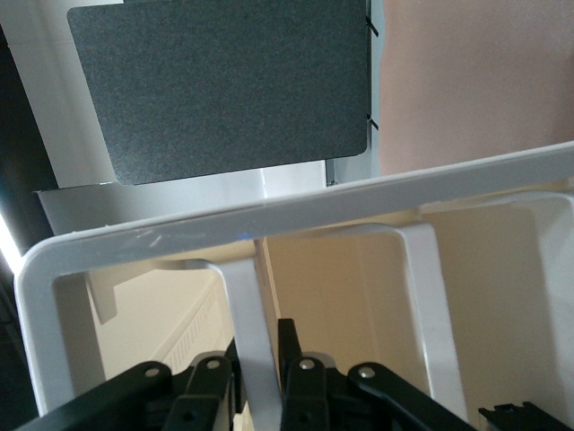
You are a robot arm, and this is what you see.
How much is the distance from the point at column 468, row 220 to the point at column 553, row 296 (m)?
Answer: 0.05 m
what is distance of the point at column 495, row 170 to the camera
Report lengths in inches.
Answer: 5 in
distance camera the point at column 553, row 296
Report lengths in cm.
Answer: 16 cm
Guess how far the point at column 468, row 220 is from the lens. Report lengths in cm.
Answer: 19 cm
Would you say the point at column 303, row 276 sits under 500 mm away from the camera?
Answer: yes
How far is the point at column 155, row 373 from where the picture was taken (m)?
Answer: 0.11 m
